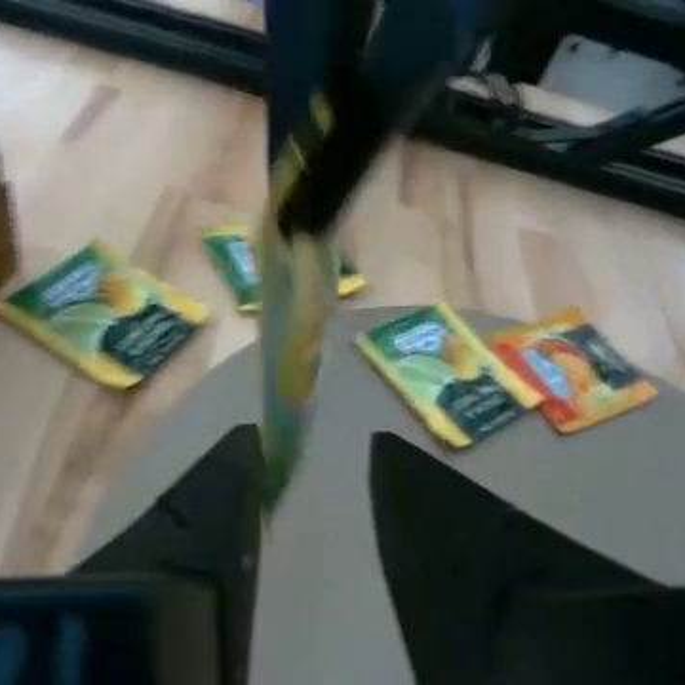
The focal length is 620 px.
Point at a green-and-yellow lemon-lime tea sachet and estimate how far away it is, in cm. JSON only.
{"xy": [103, 314], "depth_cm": 28.7}
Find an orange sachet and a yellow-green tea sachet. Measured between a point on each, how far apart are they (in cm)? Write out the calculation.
Orange sachet: at (556, 351), depth ≈ 33.9 cm
Yellow-green tea sachet: at (227, 238), depth ≈ 34.5 cm
Difference in the image plane ≈ 19.2 cm
Depth difference = 34.5 − 33.9 = 0.6 cm
Distance = √(difference in the image plane² + depth difference²) = √(19.2² + 0.6²) = 19.2 cm
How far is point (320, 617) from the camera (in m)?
0.218
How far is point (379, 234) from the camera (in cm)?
38.4
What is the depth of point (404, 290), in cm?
35.2
